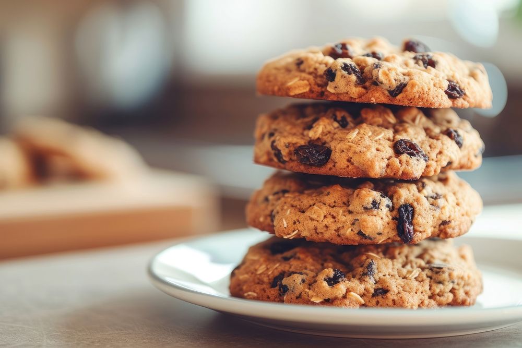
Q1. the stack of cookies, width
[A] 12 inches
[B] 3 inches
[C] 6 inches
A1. [B]

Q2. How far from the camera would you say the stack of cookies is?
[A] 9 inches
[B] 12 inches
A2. [B]

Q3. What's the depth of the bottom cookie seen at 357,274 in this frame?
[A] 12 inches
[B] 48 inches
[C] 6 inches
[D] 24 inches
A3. [A]

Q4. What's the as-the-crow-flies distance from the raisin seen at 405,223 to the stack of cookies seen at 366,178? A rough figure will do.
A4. 1 inch

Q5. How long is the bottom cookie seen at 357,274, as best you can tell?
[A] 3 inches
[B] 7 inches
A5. [A]

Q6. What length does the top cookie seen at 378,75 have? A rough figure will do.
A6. 3 inches

